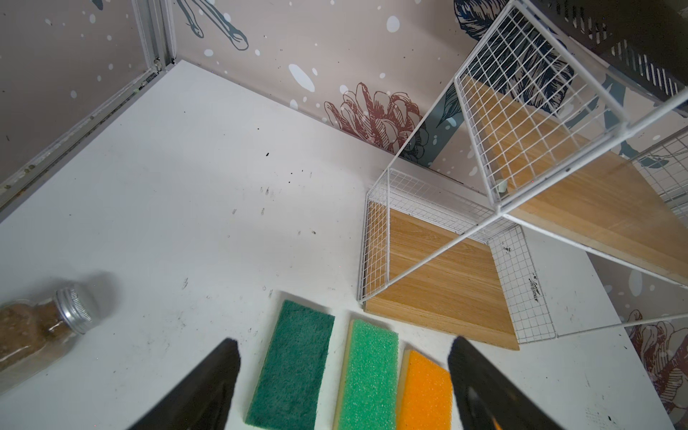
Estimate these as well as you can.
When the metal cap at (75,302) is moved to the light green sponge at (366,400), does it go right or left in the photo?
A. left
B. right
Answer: B. right
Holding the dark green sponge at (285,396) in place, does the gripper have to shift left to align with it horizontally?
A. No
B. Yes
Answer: B. Yes
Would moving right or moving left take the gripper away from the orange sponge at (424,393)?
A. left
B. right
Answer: A. left
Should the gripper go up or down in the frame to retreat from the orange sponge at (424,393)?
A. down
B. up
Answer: B. up
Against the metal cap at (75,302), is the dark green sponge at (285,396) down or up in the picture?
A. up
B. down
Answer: B. down
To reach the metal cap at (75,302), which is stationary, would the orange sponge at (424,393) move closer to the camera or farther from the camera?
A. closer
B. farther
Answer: A. closer
